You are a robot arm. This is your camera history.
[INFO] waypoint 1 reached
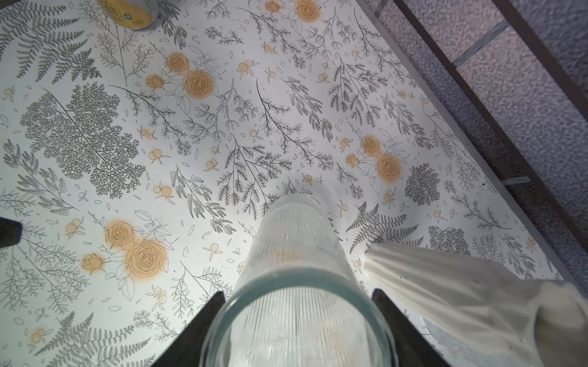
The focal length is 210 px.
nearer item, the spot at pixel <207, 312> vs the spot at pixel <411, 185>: spot at pixel <207, 312>
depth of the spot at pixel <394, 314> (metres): 0.071
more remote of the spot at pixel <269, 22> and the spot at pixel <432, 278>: spot at pixel <269, 22>
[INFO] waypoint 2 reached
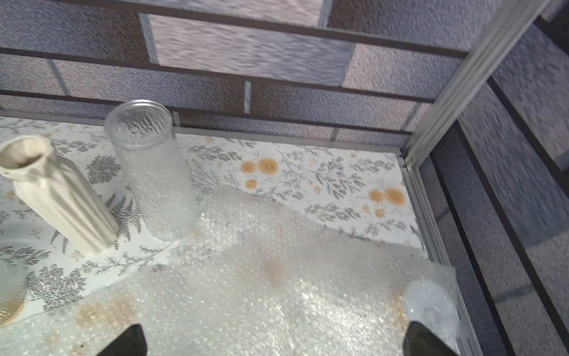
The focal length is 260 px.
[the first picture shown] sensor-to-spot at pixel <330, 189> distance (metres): 0.291
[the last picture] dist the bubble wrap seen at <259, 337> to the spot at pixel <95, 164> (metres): 0.404
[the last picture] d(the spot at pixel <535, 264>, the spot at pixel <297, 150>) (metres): 0.413
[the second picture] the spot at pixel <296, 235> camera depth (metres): 0.456
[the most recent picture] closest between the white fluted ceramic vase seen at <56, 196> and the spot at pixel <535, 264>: white fluted ceramic vase seen at <56, 196>
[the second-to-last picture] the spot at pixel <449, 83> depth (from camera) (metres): 0.335
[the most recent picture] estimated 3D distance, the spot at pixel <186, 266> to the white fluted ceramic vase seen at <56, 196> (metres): 0.187
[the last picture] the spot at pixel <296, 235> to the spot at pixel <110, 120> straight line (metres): 0.316
